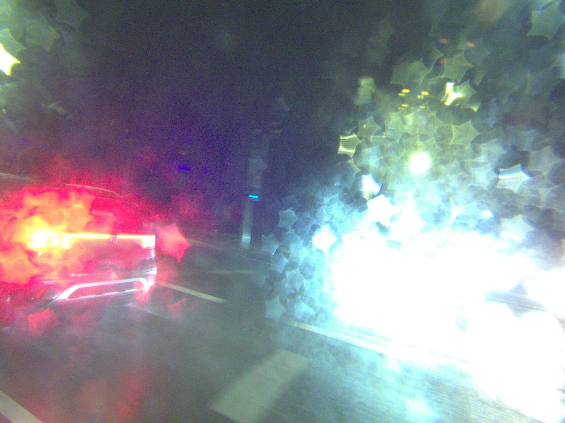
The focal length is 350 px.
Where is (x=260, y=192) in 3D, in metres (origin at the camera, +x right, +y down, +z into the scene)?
(-1.06, -0.88, 16.65)

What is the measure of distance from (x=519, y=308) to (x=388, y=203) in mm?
64715

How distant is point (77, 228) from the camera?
3334mm

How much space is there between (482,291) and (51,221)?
1540cm

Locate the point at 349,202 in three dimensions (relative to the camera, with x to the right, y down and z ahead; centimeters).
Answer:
(1233, -156, 6371)

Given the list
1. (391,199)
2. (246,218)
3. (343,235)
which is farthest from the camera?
(391,199)

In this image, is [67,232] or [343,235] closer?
[67,232]

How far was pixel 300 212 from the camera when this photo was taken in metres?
66.7

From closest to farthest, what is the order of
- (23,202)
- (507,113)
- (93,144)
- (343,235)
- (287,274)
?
(507,113) < (23,202) < (287,274) < (93,144) < (343,235)

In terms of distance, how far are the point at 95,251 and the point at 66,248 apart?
0.28 meters

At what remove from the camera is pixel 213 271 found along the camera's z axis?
8609 mm

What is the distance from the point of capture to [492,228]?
77294 millimetres

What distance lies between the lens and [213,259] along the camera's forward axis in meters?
10.9

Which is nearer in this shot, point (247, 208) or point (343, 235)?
point (247, 208)

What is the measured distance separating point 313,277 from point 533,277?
7.60 meters

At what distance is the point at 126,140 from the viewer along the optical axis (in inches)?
1024

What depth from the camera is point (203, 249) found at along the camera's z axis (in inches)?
520

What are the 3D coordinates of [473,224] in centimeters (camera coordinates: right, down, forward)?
(3732, 241, 6737)

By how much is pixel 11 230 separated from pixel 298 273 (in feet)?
26.7

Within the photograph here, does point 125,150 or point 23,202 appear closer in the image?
point 23,202

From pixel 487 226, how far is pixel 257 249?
256 feet

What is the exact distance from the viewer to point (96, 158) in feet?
83.1

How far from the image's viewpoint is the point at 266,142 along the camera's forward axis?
16.7 meters
